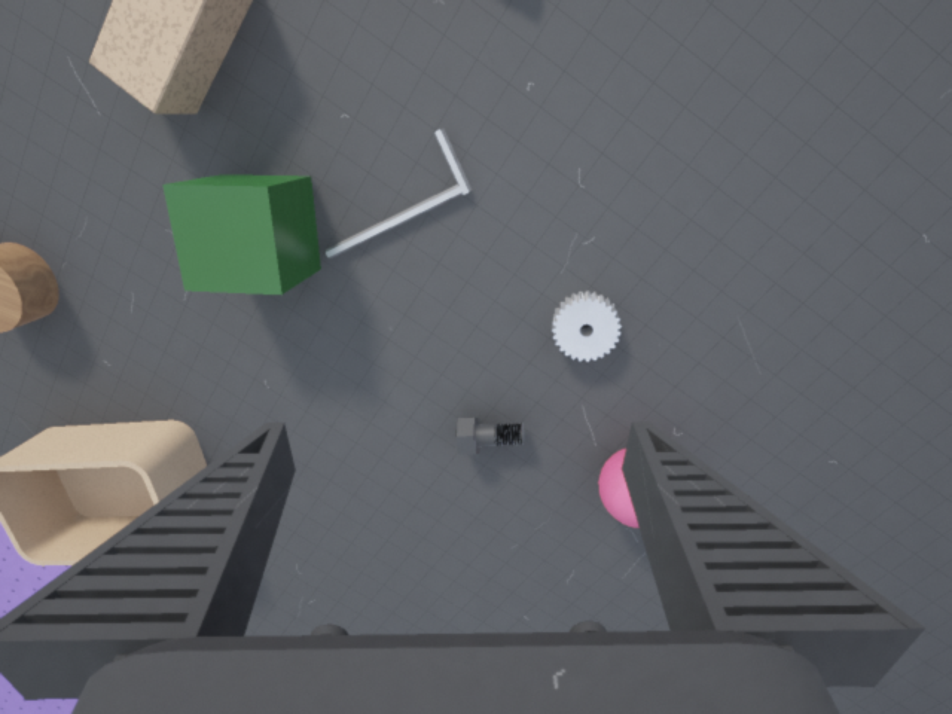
Query: What's the distance between the gripper's fingertips and the tray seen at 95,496?
Result: 13.1 in.
Query: What's the distance between the gripper's fingertips and the cube seen at 244,232?
Result: 6.1 in.
Query: What's the distance between the gripper's fingertips and the gear?
Result: 5.9 in.
Query: What's the distance between the gripper's fingertips and the cylinder?
Result: 10.9 in.
Query: What's the distance between the gripper's fingertips and the box seen at 167,49?
Result: 8.0 in.
Query: What's the distance between the gripper's fingertips and the hex key?
Result: 6.2 in.
Query: Does reaching the bolt mean moving the hand left or right?
Result: Pretty sure it's right.
Query: How far does the arm still need to advance before the fingertips are even with the bolt?
Result: 4.7 in in the pointing direction.
